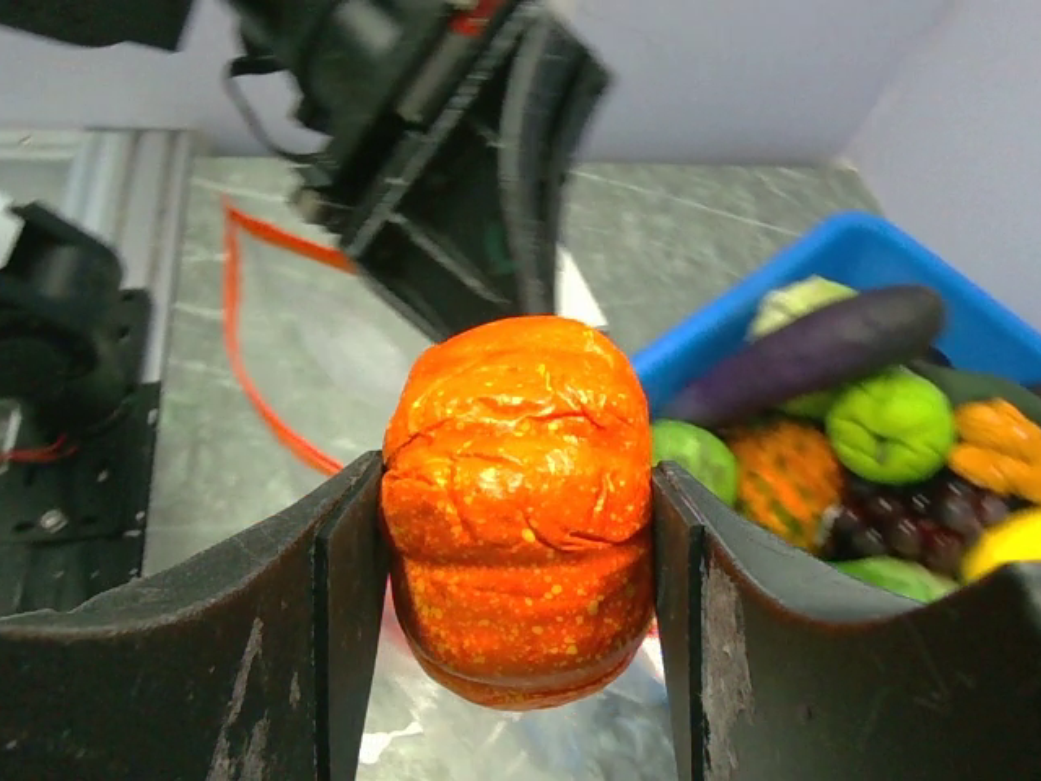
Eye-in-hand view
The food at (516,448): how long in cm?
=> approx. 7.4 cm
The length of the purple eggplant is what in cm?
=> approx. 16.9 cm
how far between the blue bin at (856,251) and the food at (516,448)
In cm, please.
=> approx. 52.0 cm
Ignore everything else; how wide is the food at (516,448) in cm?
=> approx. 4.8 cm
